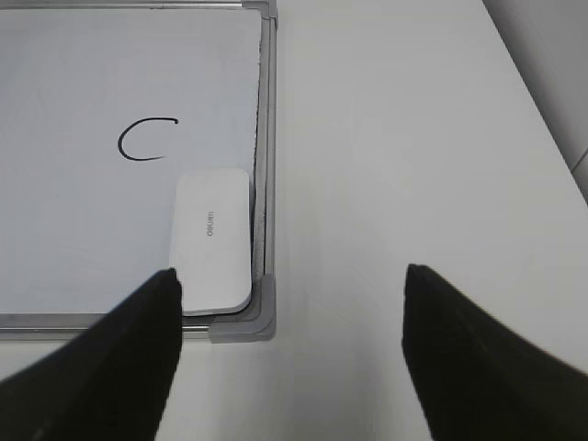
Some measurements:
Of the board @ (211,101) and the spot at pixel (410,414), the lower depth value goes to the spot at pixel (410,414).
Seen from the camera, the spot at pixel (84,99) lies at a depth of 481 mm.
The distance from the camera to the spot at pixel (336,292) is 357 mm.
